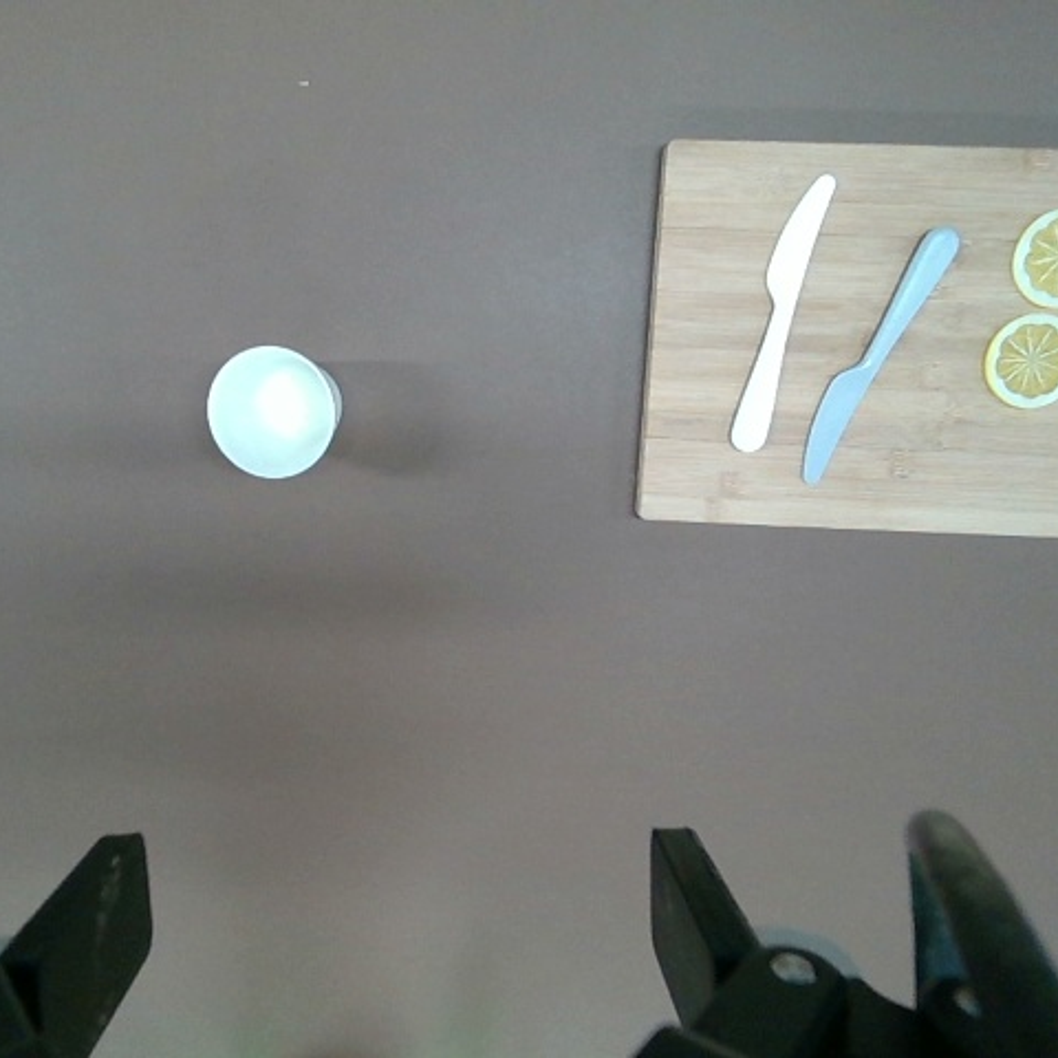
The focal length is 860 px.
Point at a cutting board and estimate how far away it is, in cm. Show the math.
Location: (937, 457)
Endpoints: (894, 530), (904, 146)
Size in pixels = √((904 - 894)² + (530 - 146)²) = 384 px
Physical size ≈ 23.9 cm
Depth = focal length × physical size / size in pixels = 860 × 23.9 / 384 = 53.5 cm
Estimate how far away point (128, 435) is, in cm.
58.6
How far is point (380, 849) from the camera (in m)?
0.641
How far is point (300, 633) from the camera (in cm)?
60.9
